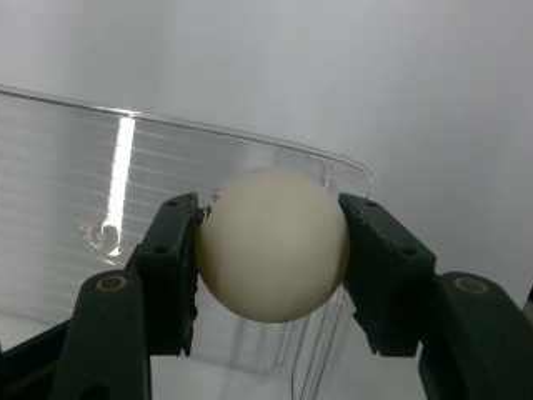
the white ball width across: 1.3 inches.
